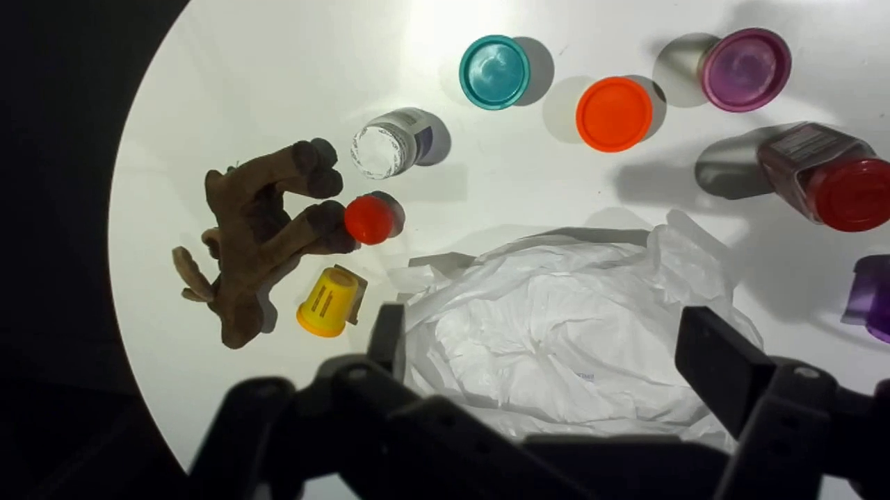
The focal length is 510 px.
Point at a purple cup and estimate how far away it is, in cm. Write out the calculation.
Position in the image: (746, 63)
Edges: (729, 36), (763, 104)
Span in the image = sqrt((763 - 729)^2 + (104 - 36)^2) = 76 px
Real span: about 5.2 cm
Depth = focal length * real span / span in the image = 510 * 5.2 / 76 = 34.9 cm
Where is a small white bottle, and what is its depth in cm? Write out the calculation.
Position in the image: (393, 141)
Edges: (382, 115), (404, 169)
Span in the image = sqrt((404 - 382)^2 + (169 - 115)^2) = 58 px
Real span: about 4.3 cm
Depth = focal length * real span / span in the image = 510 * 4.3 / 58 = 37.8 cm
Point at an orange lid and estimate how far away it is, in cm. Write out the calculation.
Position in the image: (613, 115)
Edges: (576, 114), (652, 114)
Span in the image = 652 - 576 = 76 px
Real span: about 5.0 cm
Depth = focal length * real span / span in the image = 510 * 5.0 / 76 = 33.6 cm
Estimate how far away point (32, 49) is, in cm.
138.7
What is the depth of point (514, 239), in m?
0.466
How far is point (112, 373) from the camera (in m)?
1.864
